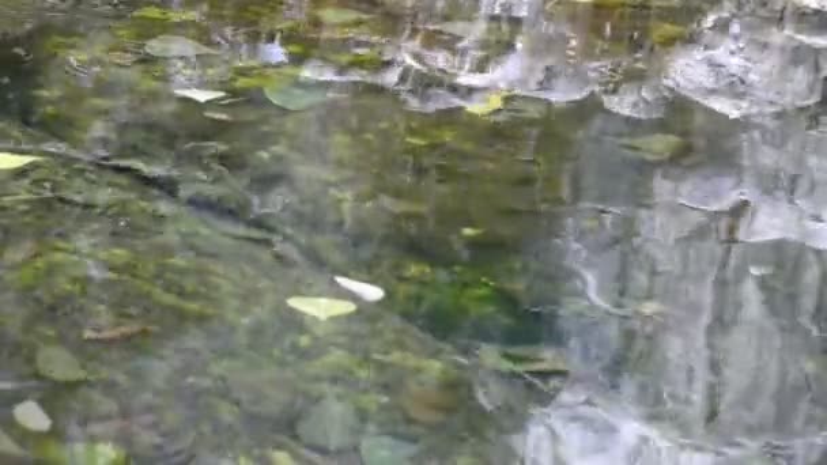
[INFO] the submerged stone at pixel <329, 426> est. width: 0.05 m
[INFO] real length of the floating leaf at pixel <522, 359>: 0.08 m
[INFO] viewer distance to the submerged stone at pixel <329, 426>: 1.38 m
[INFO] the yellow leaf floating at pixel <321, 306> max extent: 0.06 m
